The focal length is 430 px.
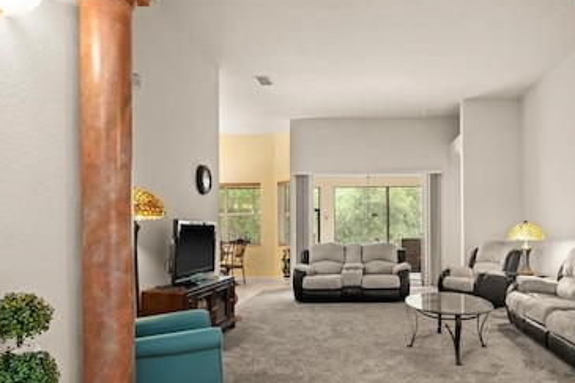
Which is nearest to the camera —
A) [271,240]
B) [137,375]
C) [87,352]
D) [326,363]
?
[87,352]

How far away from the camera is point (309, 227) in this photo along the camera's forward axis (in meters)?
8.85

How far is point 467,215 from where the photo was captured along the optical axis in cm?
722

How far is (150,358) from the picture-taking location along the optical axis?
254 centimetres

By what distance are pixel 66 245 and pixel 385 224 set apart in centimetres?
929

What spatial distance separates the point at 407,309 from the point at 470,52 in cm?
352

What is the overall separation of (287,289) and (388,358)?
4.95 metres

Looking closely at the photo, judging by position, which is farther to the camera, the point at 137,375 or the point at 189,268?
the point at 189,268

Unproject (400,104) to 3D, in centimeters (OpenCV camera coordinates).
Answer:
(207, -153, 775)

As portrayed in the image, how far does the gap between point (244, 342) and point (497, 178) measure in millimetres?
5212

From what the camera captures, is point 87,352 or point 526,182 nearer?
point 87,352

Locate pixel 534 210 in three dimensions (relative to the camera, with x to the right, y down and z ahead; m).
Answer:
(3.96, 0.29, 6.37)

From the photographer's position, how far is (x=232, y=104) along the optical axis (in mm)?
8141

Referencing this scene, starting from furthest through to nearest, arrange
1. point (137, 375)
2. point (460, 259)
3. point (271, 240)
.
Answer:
1. point (271, 240)
2. point (460, 259)
3. point (137, 375)

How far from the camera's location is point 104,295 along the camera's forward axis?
2143mm

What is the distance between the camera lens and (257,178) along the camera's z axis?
10603 millimetres

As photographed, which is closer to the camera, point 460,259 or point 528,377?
point 528,377

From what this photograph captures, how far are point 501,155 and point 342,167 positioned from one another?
9.96 feet

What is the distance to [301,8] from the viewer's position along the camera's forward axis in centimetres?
450

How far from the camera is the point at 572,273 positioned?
4.39m

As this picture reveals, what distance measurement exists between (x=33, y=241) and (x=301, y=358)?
2.57m

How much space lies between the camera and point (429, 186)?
855 centimetres

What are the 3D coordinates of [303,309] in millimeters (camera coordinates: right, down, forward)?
(258, 1765, 6340)
